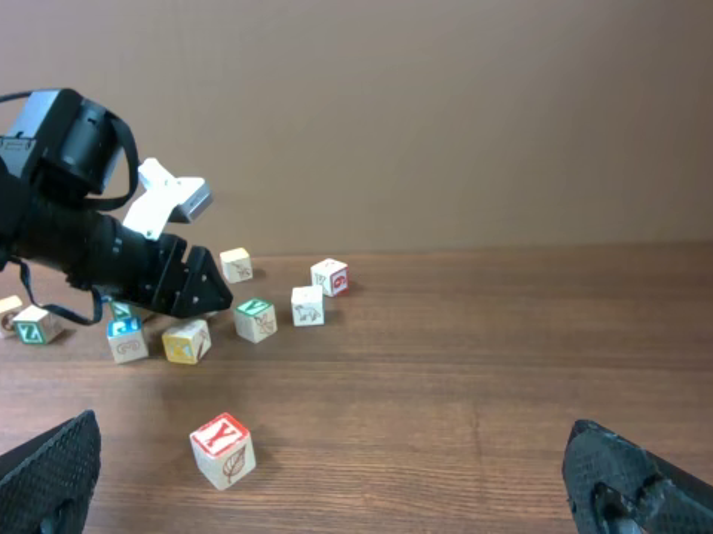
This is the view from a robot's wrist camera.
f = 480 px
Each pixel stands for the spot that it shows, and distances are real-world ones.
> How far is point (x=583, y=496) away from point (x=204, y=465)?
27.3 centimeters.
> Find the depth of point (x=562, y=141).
58.1 centimeters.
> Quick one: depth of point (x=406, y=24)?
53.2 centimeters.
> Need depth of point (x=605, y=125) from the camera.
57.1 centimeters.
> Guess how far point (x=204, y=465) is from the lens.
30.8 centimeters.
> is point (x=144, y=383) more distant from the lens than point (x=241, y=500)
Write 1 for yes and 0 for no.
1
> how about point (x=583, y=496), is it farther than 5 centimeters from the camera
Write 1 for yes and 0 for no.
1
